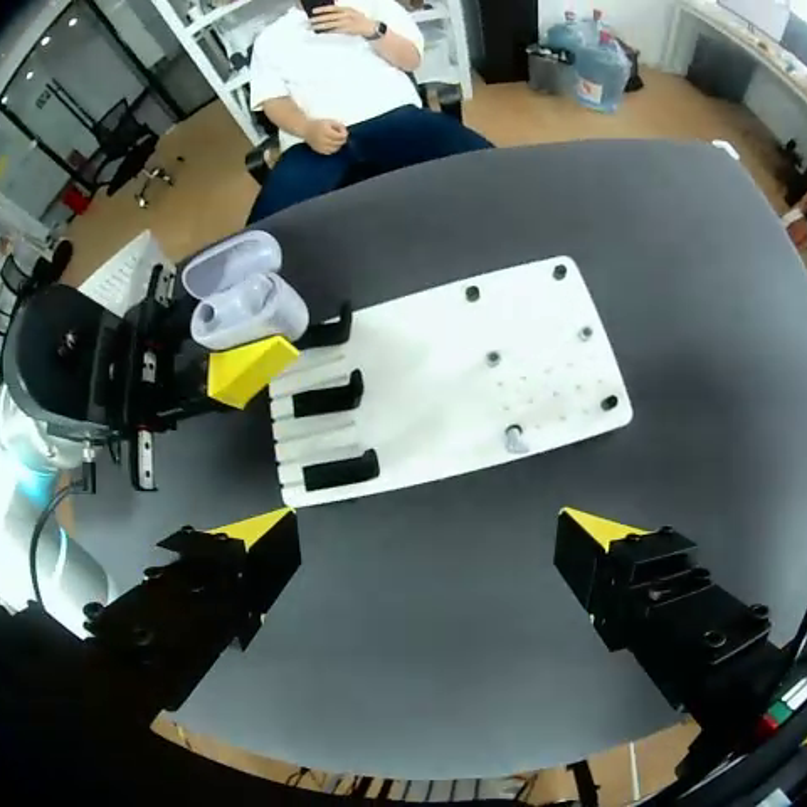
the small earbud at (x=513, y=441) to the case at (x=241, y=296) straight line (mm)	185
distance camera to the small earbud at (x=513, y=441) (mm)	236
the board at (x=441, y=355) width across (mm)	157
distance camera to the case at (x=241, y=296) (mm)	125
